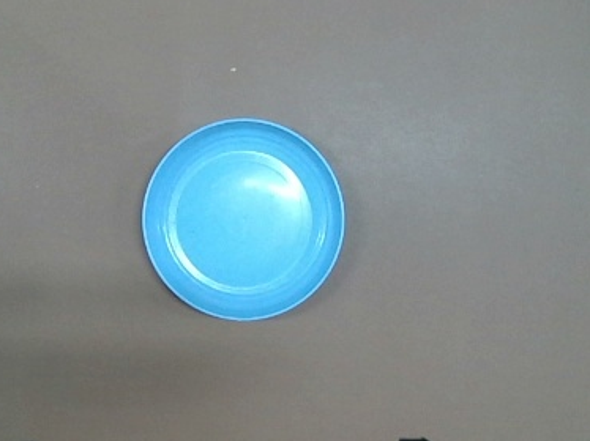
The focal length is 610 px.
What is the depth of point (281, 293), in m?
0.609
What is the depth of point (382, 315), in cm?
62.3
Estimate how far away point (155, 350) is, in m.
0.626
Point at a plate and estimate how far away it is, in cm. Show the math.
Location: (243, 202)
Opposite edges: (172, 148), (314, 290)
Size in the image = sqrt((314 - 172)^2 + (290 - 148)^2) = 201 px
Physical size ≈ 19.7 cm
Depth = focal length * physical size / size in the image = 610 * 19.7 / 201 = 59.8 cm
